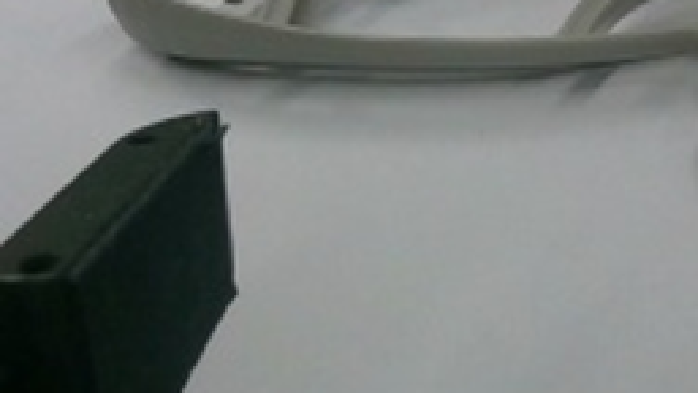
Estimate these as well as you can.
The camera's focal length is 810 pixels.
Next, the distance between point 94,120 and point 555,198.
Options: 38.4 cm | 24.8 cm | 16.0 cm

16.0 cm

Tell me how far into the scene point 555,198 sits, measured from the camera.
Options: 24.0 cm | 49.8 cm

24.0 cm

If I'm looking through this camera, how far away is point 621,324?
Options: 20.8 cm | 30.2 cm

20.8 cm

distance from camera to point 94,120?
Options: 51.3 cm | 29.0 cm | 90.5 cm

29.0 cm

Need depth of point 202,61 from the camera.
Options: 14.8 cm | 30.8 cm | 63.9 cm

30.8 cm

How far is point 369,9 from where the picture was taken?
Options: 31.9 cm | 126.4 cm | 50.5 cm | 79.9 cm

31.9 cm

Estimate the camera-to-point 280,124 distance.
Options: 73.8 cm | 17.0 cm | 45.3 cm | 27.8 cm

27.8 cm

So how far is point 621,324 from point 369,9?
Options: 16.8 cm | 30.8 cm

16.8 cm

